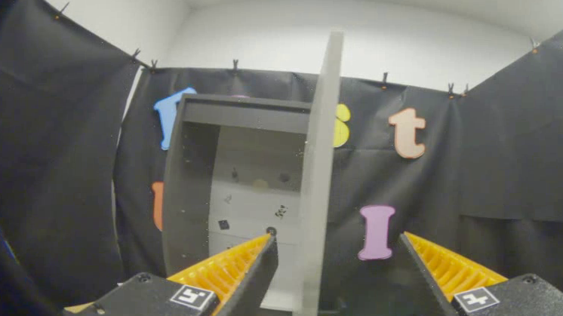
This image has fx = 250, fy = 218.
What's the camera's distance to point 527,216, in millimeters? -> 470 mm
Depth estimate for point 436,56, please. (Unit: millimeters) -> 1452 mm
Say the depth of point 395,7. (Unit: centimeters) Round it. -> 161 cm
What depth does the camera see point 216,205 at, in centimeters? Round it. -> 85 cm
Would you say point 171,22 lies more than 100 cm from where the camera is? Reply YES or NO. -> YES
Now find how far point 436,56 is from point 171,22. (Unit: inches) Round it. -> 92 in
